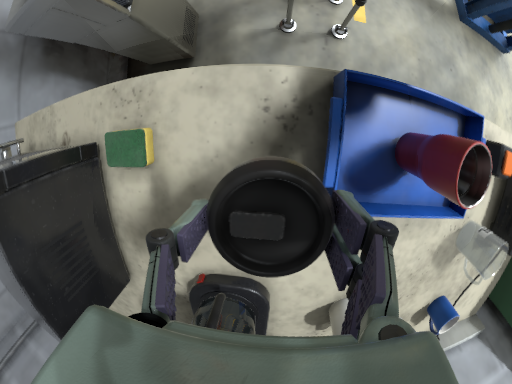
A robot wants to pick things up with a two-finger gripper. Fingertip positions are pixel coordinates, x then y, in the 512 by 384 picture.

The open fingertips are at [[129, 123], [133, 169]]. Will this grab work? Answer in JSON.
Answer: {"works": true}

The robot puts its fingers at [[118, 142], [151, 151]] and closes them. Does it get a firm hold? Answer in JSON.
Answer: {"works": false, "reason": "too_narrow"}

